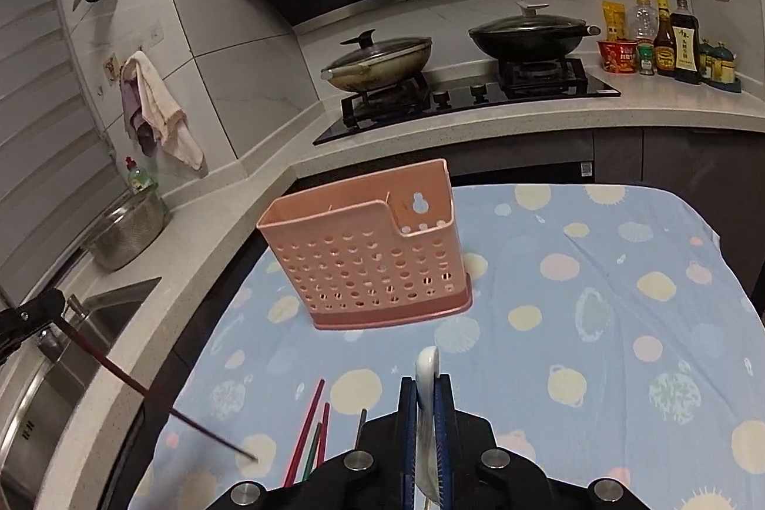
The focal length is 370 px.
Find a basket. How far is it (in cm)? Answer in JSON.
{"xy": [368, 250], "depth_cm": 32.7}
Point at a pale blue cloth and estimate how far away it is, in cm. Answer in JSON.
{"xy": [649, 375], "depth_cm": 26.7}
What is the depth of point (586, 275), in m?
0.371
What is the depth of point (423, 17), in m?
0.947
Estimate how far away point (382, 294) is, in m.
0.365
